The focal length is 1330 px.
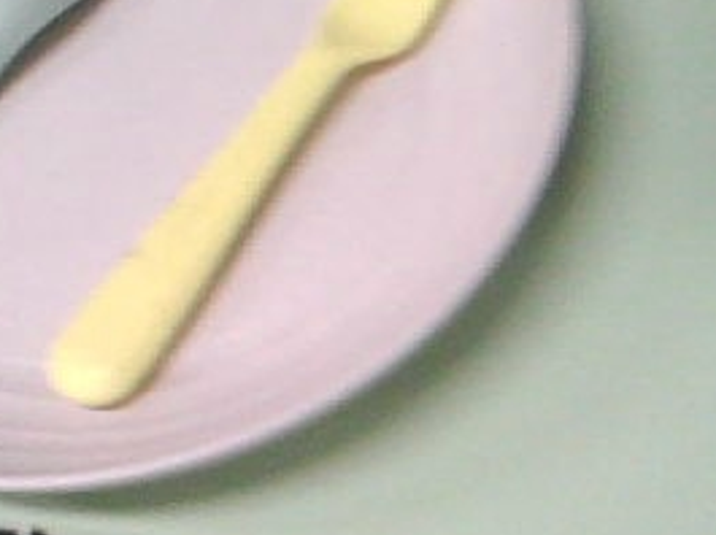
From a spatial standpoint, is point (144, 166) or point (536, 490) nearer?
point (536, 490)

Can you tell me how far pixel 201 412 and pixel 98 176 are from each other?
7.3 cm

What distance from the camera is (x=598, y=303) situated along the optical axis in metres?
0.293

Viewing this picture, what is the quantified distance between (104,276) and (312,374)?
0.059 metres

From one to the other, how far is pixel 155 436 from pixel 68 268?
0.055 metres

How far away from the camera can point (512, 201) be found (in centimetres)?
28.4

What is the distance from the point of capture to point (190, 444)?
26.1cm

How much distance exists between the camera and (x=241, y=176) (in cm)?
31.3

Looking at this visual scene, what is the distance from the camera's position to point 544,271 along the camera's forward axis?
0.299 metres

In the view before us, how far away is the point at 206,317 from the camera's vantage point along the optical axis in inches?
11.95

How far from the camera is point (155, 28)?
0.347 metres

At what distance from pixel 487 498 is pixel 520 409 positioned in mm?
21

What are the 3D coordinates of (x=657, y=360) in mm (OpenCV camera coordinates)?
(64, 20, 284)

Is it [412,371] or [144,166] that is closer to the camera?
[412,371]

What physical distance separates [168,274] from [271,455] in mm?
49

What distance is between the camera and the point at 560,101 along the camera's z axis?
286 millimetres

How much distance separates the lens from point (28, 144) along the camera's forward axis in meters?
0.332

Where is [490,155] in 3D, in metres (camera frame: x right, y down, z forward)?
(0.031, -0.026, 0.312)

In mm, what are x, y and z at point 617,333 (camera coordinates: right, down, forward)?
(56, 14, 289)

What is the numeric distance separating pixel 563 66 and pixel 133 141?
0.109 meters

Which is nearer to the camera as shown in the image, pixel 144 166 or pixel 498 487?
pixel 498 487
